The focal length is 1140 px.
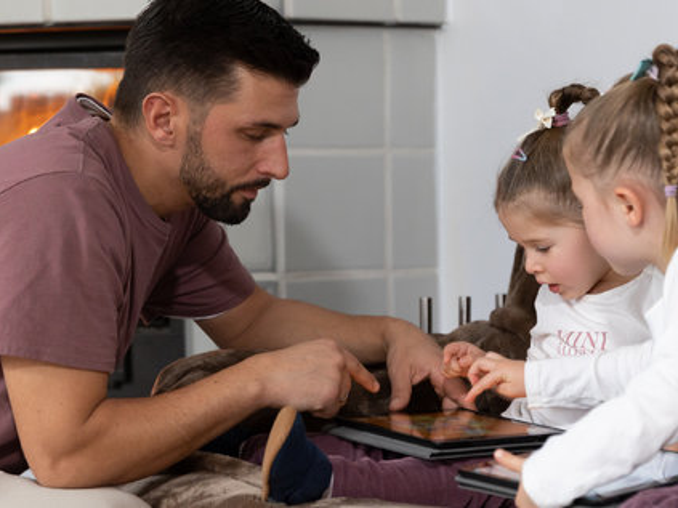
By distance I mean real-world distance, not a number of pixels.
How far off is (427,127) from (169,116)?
1264 millimetres

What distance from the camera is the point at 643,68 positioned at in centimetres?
122

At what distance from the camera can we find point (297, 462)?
1.26m

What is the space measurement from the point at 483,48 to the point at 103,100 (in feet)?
2.92

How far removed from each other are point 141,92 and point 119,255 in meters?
0.26

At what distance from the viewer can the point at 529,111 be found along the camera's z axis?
2.46 meters

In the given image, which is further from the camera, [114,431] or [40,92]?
[40,92]

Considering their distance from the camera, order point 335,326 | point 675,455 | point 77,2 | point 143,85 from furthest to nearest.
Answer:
point 77,2 → point 335,326 → point 143,85 → point 675,455

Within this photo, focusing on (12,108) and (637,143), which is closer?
(637,143)

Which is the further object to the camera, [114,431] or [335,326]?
[335,326]

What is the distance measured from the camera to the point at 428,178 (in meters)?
2.76

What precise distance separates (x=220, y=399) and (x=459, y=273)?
1.38m

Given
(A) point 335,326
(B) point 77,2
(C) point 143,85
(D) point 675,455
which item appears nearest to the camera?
(D) point 675,455

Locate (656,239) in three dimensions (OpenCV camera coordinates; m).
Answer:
(0.34, -0.02, 1.21)

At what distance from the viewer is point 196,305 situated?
6.08 ft

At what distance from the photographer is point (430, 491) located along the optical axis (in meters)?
1.36

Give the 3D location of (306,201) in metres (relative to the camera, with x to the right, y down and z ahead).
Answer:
(-0.07, -0.12, 2.67)

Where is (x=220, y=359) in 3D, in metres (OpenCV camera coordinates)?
(-0.18, 0.16, 1.74)

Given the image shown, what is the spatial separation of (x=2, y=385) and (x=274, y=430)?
372 mm

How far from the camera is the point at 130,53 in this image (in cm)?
160

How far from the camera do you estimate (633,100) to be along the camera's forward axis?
3.92 feet

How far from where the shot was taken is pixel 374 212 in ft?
8.94

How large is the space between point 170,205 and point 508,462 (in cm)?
68
